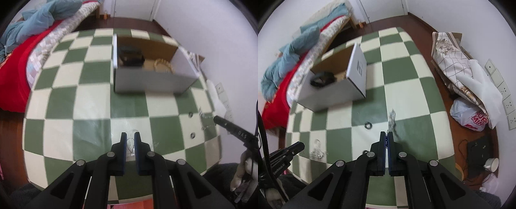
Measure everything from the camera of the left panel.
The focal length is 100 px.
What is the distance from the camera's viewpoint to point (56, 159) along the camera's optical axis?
5.37 inches

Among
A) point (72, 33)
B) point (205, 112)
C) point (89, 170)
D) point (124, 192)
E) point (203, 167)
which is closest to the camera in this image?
point (89, 170)

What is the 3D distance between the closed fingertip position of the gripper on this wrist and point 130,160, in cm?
6.8

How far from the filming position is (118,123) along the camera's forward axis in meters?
0.186

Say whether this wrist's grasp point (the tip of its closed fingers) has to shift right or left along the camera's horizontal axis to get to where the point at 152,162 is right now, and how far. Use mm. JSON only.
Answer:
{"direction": "right", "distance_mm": 18}

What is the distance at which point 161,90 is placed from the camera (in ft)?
0.723

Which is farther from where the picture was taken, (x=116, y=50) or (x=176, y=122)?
(x=176, y=122)

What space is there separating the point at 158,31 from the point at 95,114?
1943 millimetres

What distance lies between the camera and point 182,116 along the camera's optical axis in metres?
0.213

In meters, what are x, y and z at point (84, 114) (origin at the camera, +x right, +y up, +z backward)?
(-0.091, -0.010, -0.181)

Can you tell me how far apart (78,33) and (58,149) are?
0.449m

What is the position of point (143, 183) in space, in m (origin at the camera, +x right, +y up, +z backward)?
(0.026, -0.142, -0.148)

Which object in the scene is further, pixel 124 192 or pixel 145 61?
pixel 145 61

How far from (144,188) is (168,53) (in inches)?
13.65

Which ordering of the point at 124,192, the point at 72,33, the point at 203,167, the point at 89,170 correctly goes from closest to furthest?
the point at 89,170 → the point at 124,192 → the point at 203,167 → the point at 72,33

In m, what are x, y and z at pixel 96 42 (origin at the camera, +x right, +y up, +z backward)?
(-0.114, 0.233, -0.273)

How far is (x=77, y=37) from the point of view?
28.0cm

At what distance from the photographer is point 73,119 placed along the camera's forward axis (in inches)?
6.84

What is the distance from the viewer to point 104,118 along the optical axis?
185 mm

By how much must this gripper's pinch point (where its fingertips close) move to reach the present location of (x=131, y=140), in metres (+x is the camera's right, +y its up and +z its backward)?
(0.004, -0.025, -0.047)

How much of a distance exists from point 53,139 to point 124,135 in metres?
0.155

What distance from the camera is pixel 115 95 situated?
206 mm

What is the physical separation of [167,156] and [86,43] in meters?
0.406

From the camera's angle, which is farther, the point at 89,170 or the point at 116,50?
the point at 116,50

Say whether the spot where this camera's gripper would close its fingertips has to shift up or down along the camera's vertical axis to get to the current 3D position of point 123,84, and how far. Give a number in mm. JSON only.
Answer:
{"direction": "up", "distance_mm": 82}

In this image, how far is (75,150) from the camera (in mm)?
152

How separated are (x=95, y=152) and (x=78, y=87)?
14.6 centimetres
